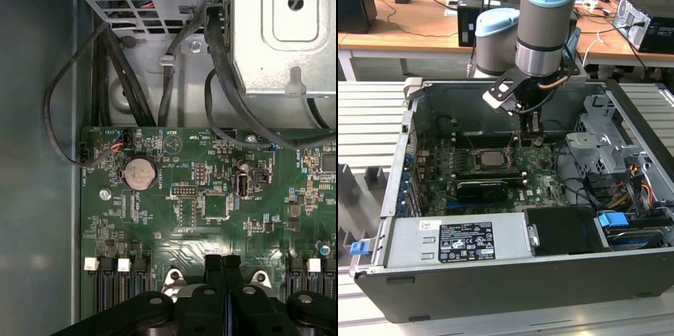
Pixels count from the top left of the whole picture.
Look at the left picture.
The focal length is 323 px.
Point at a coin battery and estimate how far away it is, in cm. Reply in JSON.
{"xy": [140, 175], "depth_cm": 20.3}
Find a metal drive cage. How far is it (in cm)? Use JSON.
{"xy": [295, 20], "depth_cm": 12.5}
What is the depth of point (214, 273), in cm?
13.3
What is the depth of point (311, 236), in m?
0.206
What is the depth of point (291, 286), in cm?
20.2
